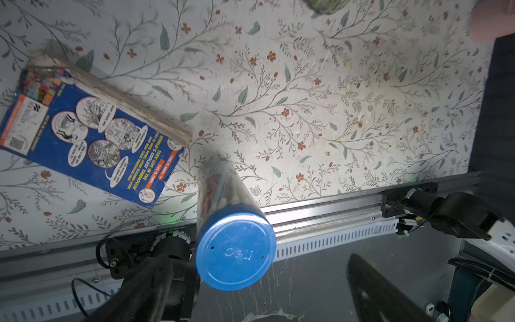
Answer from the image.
Looking at the image, is the book at (92, 134) situated on the gripper's left or right? Answer: Left, I think.
If I'm looking through this camera, how far away is the blue plastic lid at (235, 251)? Answer: The depth is 5.5 inches.
Follow the gripper's pointing line: does it get within 2 inches of the blue plastic lid at (235, 251)? Reply YES or NO. Answer: YES
Tool tip moves 10 inches along its heading. Still short of the book at (92, 134) afterwards? Reply YES or NO. Answer: NO
